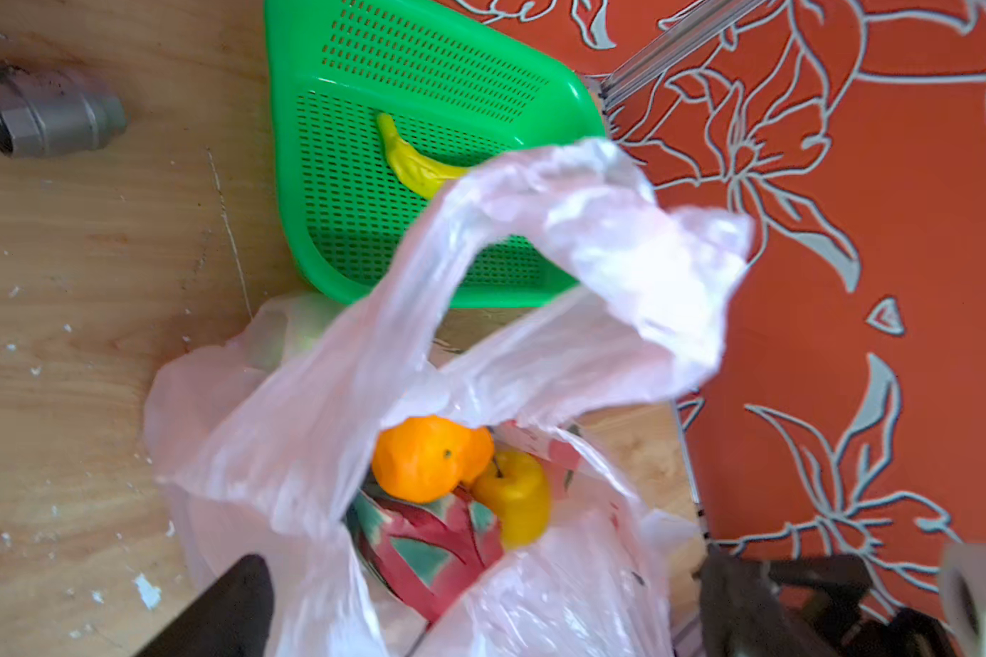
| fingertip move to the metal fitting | left by 25.3 cm, up by 5.6 cm, forward by 23.6 cm |
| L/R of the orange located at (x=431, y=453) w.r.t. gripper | left |
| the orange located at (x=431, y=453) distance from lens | 30.4 cm |
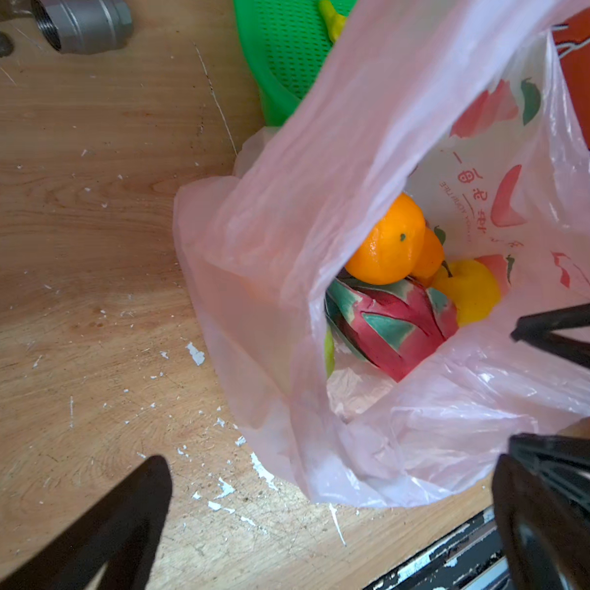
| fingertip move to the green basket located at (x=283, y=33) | left by 4.9 cm, up by 16.0 cm, forward by 40.6 cm |
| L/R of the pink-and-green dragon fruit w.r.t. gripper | right |
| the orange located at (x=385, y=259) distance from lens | 26.1 cm |
